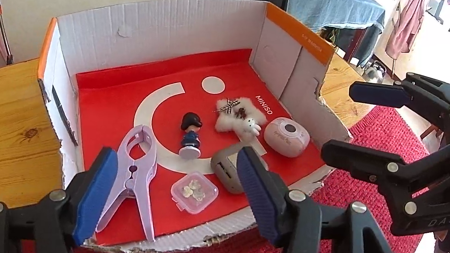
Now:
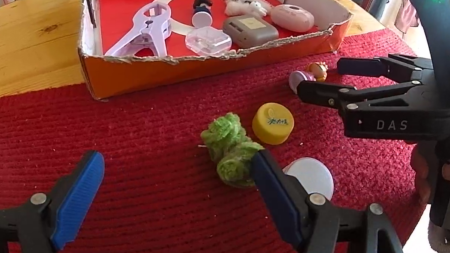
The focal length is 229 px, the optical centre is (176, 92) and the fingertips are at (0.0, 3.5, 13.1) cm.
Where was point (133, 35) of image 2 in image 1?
[118, 191]
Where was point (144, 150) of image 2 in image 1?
out of view
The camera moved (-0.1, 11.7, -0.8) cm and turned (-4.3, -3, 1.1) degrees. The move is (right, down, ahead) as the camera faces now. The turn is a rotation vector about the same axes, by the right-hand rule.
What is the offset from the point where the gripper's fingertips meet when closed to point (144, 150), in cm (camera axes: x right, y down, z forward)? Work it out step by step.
In image 1: out of view, so can't triangulate
Depth by eye ≈ 14.4 cm
Right of the camera ≈ -2.1 cm
Down from the camera ≈ 3.8 cm
From the fingertips = (right, down, depth) - fingertips = (-2.1, 3.8, 14.4) - (0.0, 3.5, 13.1) = (-2.1, 0.3, 1.3) cm
Between the fingers? maybe
